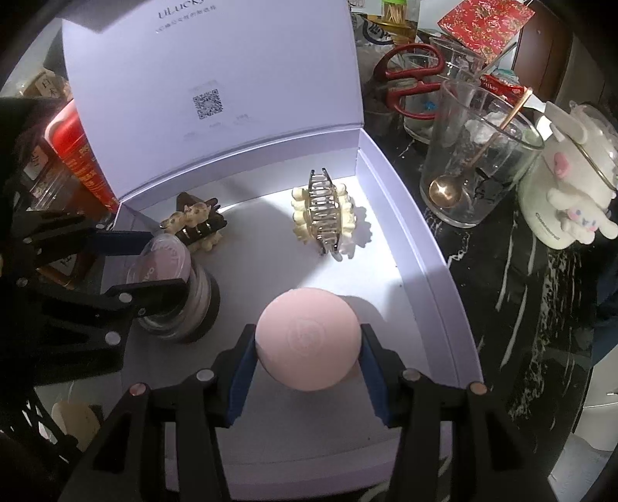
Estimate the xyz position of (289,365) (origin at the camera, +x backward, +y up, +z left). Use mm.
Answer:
(-100, -44, 8)

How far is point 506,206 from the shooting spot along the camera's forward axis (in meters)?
0.19

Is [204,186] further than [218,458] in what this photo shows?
Yes

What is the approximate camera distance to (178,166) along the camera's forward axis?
16.0 cm

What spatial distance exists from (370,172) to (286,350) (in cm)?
14.5

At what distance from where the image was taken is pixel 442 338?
0.12m

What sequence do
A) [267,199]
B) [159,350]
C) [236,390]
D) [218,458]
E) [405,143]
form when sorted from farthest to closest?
[405,143] > [267,199] > [159,350] > [236,390] > [218,458]

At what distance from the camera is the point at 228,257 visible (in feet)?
0.62

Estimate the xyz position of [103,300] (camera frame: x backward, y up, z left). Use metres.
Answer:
(-0.080, -0.016, 0.095)

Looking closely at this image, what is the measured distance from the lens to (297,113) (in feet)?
0.49

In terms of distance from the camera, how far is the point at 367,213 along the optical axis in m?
0.19

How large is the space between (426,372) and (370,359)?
81 millimetres

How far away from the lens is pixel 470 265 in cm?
16.9

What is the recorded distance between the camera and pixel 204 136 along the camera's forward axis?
0.483ft

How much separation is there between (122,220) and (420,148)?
32.3cm

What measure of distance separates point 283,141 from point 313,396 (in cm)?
18.5

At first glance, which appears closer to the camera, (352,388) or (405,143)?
(352,388)

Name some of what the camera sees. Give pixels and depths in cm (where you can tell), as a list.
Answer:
- dark-based jar (181,313): 13.8 cm
- round pink case (306,340): 10.3 cm
- round pink blush compact (166,258): 14.6 cm
- white plush-decorated mug (564,192)
- open white box (409,216): 13.8 cm
- glass (475,162)
